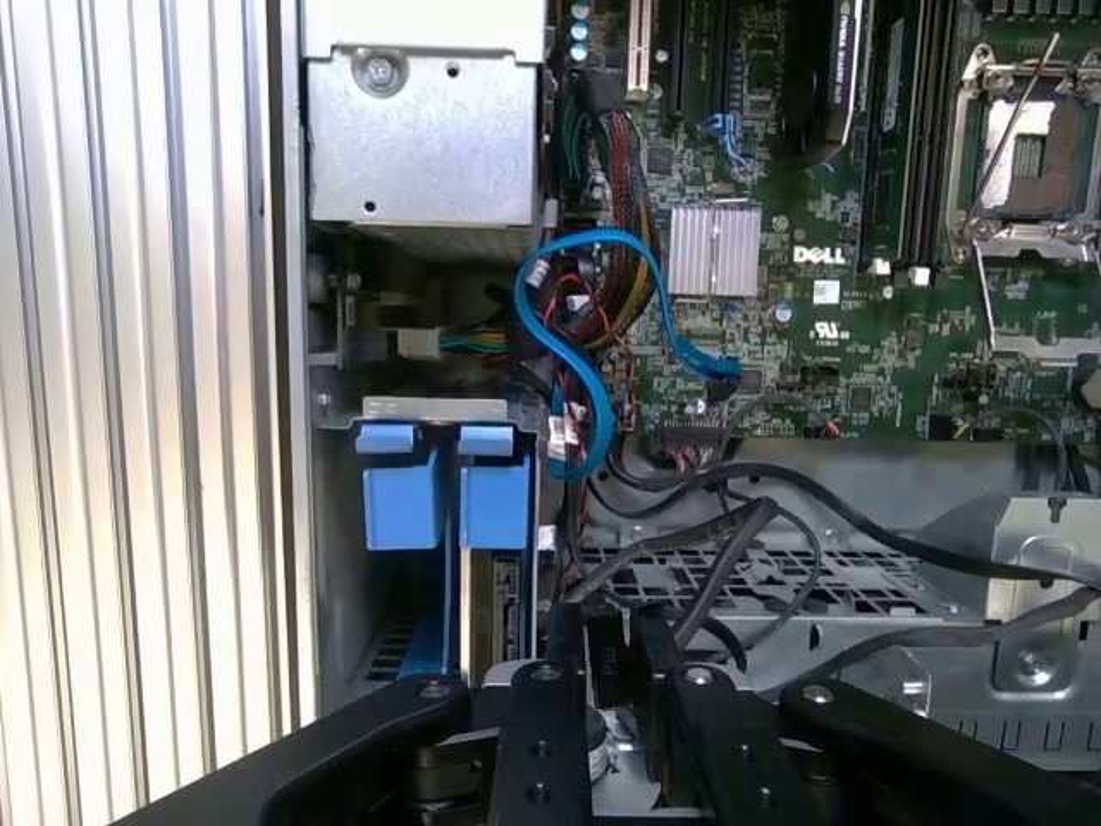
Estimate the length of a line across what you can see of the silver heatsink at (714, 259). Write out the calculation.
True size ≈ 4.5 cm
Edges: (714, 202), (714, 295)
Size in the image = 295 − 202 = 93 px
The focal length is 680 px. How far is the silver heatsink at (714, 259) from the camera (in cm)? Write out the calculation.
Distance = focal length × true size ÷ size in the image = 680 × 4.5 ÷ 93 = 32.9 cm
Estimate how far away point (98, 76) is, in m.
0.33
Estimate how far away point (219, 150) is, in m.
0.34
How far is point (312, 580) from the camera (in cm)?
20.6
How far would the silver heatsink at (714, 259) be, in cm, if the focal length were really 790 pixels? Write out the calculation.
Distance = focal length × true size ÷ size in the image = 790 × 4.5 ÷ 93 = 38.2 cm
